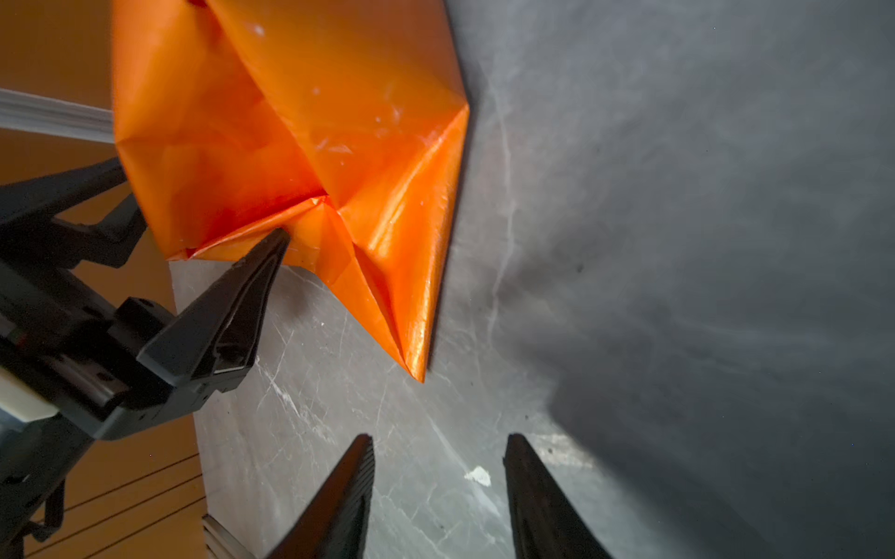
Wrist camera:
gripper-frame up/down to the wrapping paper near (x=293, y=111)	up by 8.6 centimeters
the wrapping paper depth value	9.0 centimeters
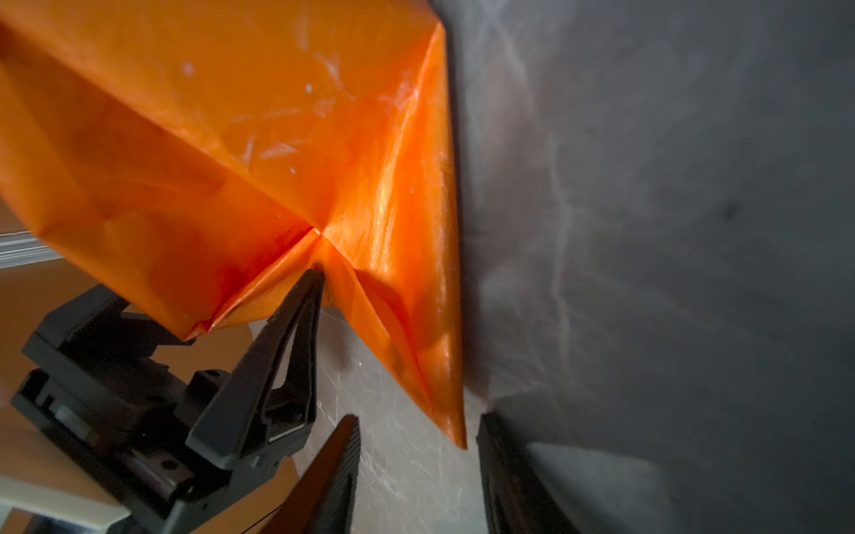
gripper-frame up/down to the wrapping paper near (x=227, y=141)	up by 7.9 centimeters
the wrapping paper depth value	7.7 centimeters
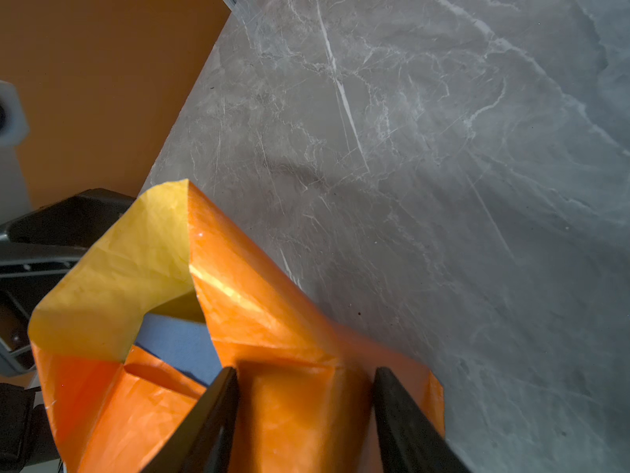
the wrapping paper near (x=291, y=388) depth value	7.9 centimeters
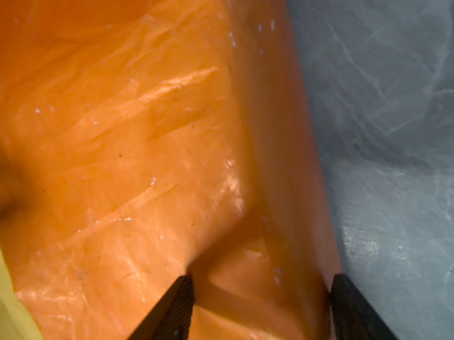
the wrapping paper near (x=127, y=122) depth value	8.6 centimeters
